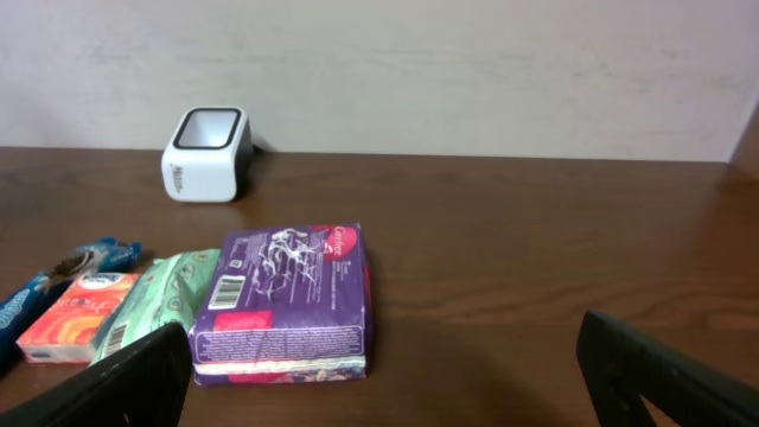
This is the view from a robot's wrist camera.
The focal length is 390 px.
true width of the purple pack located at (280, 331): 112 millimeters
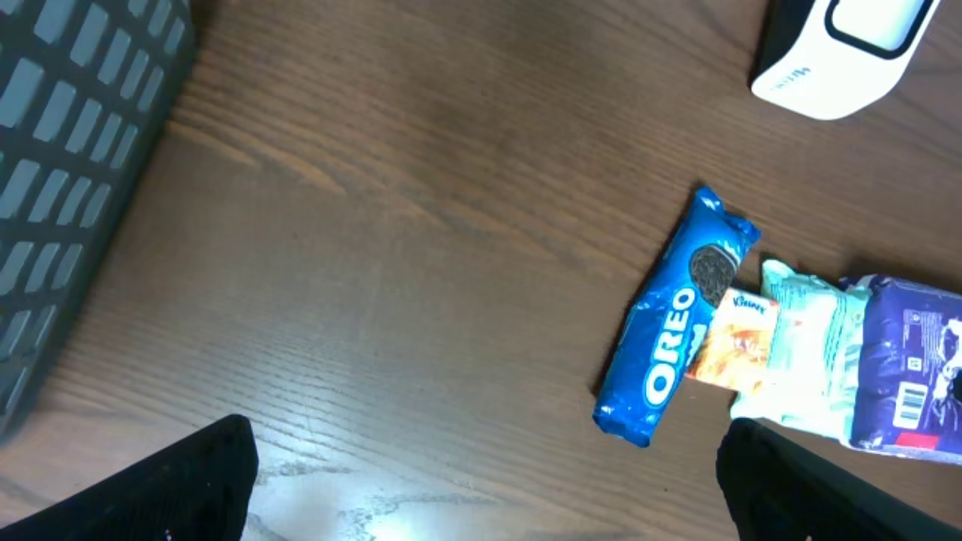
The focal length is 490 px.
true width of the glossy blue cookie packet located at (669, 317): 52 millimeters
